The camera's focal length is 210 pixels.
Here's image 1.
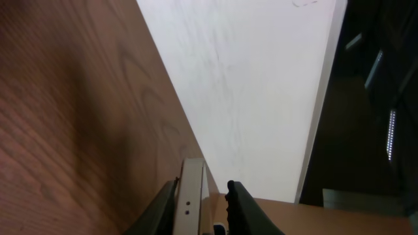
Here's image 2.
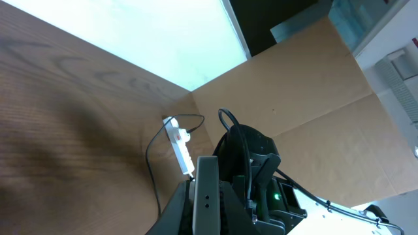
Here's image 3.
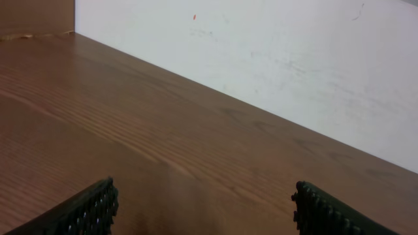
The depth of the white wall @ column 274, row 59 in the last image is 57.7cm.
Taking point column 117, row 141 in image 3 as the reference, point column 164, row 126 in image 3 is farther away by 7.4cm.
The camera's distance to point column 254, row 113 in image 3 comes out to 58.7cm.
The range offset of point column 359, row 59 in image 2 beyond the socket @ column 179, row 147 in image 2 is 157.3cm.
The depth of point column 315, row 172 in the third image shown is 44.3cm.
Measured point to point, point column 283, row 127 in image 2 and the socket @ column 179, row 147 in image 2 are 54.1cm apart.
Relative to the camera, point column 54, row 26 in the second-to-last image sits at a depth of 48.3cm.
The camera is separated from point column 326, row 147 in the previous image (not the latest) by 94.5cm.
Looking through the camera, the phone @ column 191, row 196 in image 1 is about 7.7cm away.
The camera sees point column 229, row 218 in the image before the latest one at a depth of 6.2cm.
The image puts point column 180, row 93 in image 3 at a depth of 54.7cm.
